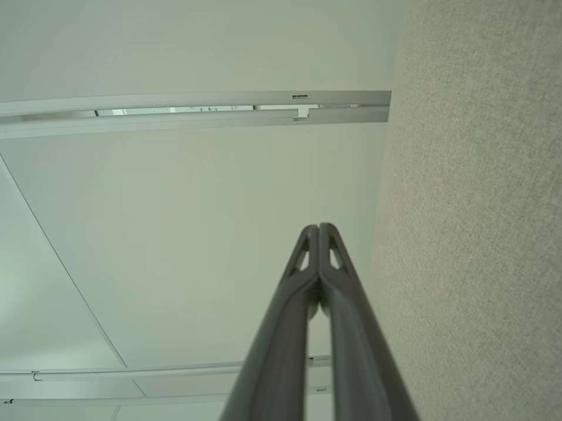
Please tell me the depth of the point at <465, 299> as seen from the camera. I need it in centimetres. 22.3
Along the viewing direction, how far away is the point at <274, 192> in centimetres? 54.2
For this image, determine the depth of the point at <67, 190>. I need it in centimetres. 55.9
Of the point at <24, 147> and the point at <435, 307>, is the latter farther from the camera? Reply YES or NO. NO
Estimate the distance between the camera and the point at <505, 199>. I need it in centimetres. 17.3
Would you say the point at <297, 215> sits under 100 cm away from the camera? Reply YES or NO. YES
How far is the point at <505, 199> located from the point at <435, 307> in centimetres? 14.7
